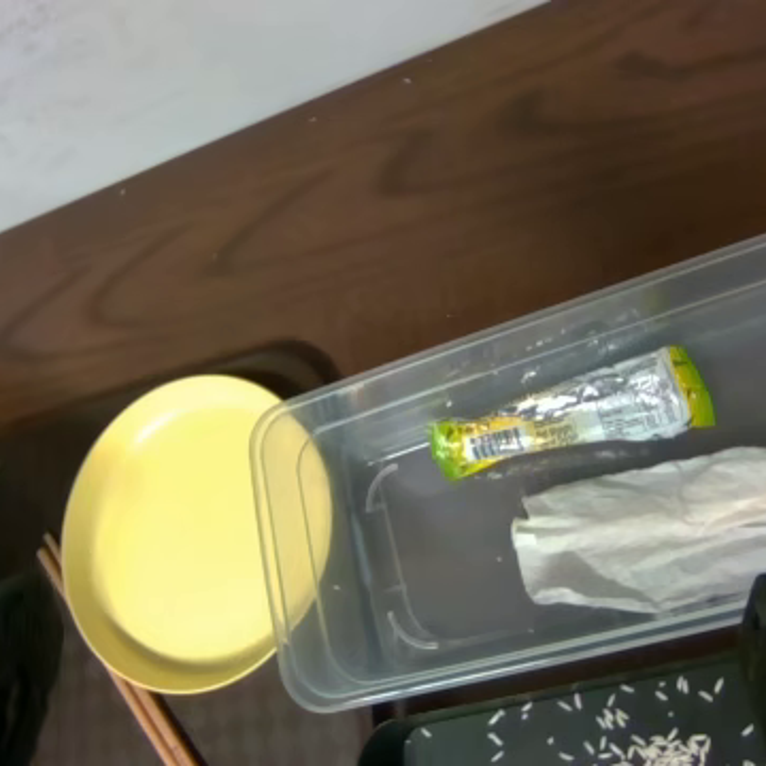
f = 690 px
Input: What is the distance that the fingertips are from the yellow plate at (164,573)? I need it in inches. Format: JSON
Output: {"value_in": 14.7}
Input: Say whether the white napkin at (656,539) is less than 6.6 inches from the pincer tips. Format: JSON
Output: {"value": false}
